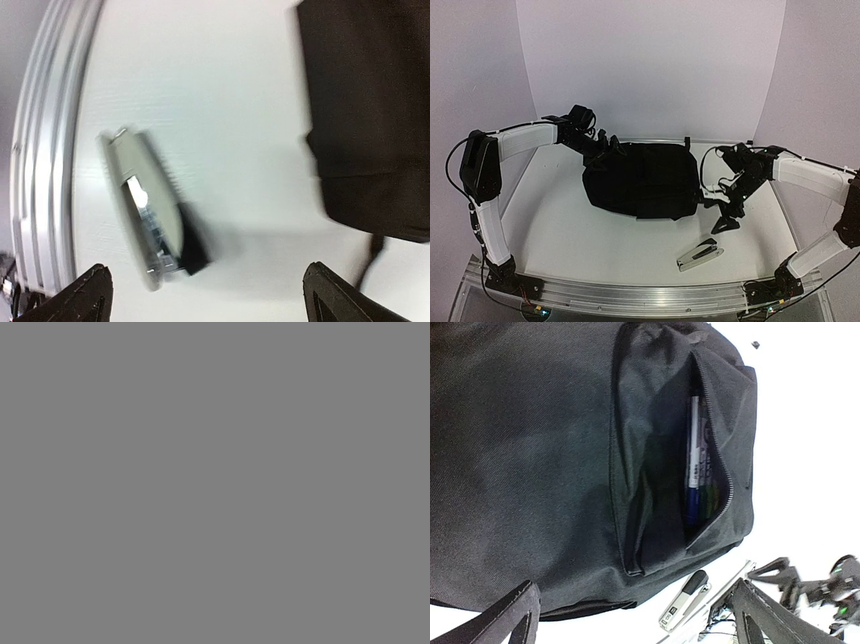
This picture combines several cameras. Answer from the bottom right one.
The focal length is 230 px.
Give the along-axis distance from the fingertip plane to the zipper at (727, 490).
A) 15.0 cm
B) 7.9 cm
B
The zipper at (727, 490) sideways from the fingers: how far?
A) right 6.5 cm
B) left 6.5 cm
A
Quick one: in the hand's frame, is the zipper at (727, 490) up or down from the tool line, and how far?
up 1.1 cm
